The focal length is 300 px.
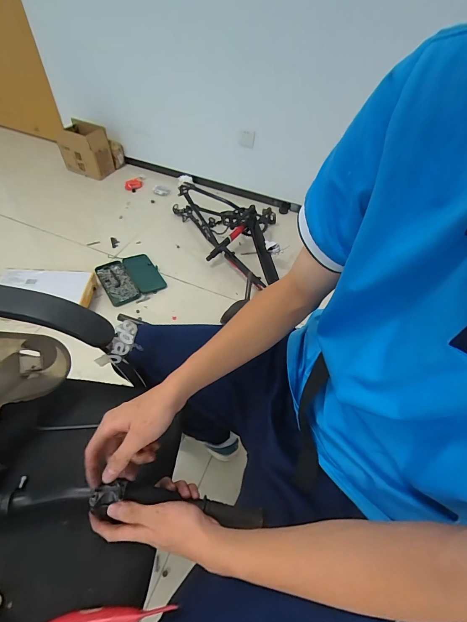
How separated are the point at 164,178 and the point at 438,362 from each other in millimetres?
1842

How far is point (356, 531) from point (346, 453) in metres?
0.095

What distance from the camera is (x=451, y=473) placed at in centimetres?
27.3

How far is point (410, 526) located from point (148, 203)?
1.738 metres

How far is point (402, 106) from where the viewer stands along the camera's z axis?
0.214m

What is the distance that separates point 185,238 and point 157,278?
0.323 meters

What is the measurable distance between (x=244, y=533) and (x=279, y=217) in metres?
1.610

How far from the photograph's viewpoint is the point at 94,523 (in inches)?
14.51

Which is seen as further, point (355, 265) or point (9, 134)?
point (9, 134)

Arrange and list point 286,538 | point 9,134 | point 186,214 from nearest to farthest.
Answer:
1. point 286,538
2. point 186,214
3. point 9,134

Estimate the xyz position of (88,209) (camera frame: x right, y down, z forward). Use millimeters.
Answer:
(-818, -574, 1675)

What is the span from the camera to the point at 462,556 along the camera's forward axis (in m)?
0.243

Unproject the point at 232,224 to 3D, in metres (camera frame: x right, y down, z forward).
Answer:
(-0.003, -0.398, 1.368)

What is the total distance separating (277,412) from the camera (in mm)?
476

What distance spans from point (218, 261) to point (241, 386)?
3.245 feet

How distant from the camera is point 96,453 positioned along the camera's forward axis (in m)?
0.360

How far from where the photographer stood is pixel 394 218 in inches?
9.53

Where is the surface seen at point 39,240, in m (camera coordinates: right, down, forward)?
(-0.958, -0.347, 1.464)

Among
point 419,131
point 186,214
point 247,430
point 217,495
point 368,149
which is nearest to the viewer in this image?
point 419,131

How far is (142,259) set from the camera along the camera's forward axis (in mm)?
1390

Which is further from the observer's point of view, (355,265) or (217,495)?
(217,495)

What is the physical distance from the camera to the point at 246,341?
0.422m
